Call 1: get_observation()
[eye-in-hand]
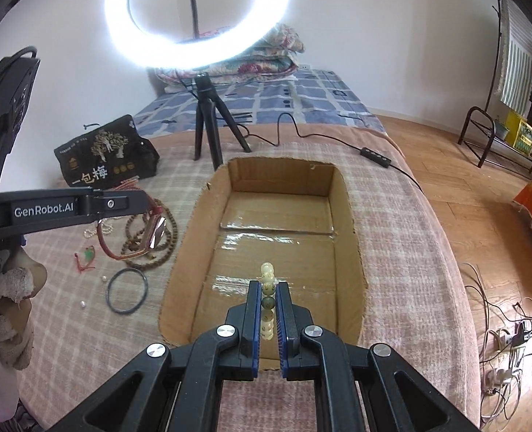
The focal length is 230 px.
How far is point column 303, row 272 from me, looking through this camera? ~25.9 centimetres
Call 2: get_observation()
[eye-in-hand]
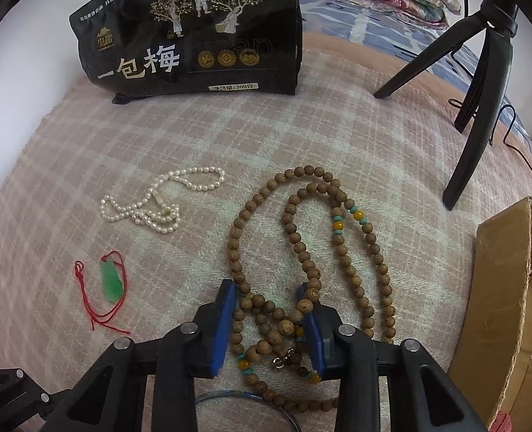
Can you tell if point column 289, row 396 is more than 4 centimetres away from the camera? yes
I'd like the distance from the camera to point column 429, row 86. ~21.0 centimetres
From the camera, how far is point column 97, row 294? ~11.7 centimetres
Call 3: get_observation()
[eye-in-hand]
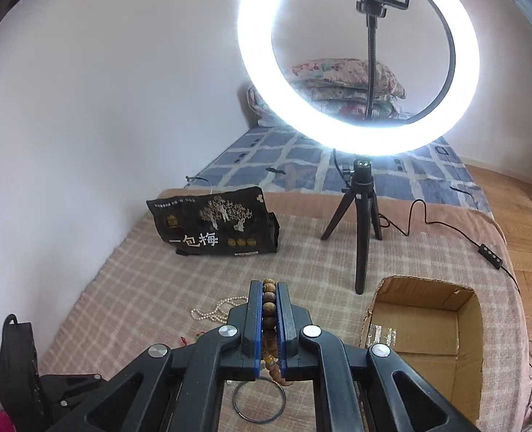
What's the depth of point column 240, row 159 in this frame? ~86.0 centimetres
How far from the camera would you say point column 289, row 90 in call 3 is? ~20.8 centimetres
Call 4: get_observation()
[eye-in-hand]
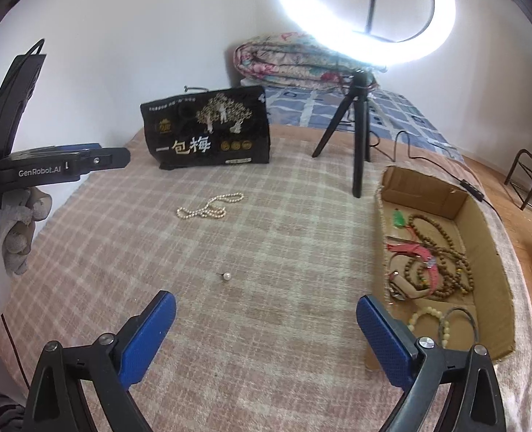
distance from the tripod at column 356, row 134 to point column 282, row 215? ~17.6 centimetres
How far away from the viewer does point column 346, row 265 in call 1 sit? ~22.7 centimetres
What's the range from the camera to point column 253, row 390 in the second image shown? ~9.3 centimetres
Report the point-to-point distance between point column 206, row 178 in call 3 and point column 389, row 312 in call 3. ~70.4 centimetres
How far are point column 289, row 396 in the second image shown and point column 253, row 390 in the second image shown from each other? ~2.0 centimetres
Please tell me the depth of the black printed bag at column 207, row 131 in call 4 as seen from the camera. ~38.0 centimetres
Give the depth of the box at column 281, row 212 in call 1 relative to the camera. ~32.5 centimetres
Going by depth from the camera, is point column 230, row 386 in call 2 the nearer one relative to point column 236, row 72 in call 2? yes
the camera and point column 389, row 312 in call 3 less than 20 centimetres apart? no
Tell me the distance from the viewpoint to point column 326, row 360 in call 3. ~6.1 centimetres
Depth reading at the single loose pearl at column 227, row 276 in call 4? ~23.7 centimetres
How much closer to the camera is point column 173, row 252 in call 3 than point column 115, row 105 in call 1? 24.9 centimetres
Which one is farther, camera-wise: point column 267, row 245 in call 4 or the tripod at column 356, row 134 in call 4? the tripod at column 356, row 134 in call 4
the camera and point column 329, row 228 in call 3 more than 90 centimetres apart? no
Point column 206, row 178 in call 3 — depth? ~78.6 centimetres
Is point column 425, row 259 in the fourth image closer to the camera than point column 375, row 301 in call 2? no
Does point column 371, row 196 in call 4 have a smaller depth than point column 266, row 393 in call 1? no
